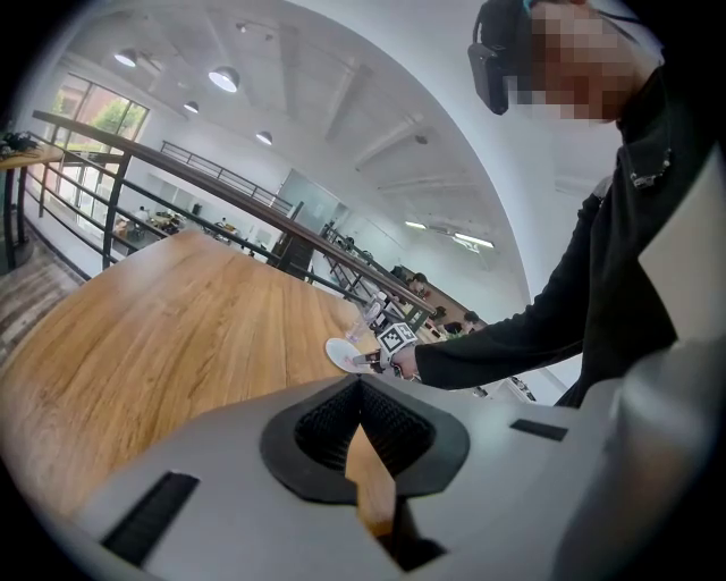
Of the surface at x=395, y=215 and the surface at x=336, y=310, the shallower in depth is the surface at x=336, y=310.
The distance between the lens and the surface at x=259, y=157 is 4.1m.
Measured from the camera, the surface at x=450, y=306 is 4.6m away.
The surface at x=496, y=200 is at a depth of 1.0m.
In camera coordinates, the surface at x=258, y=193 has a depth of 4.6m.
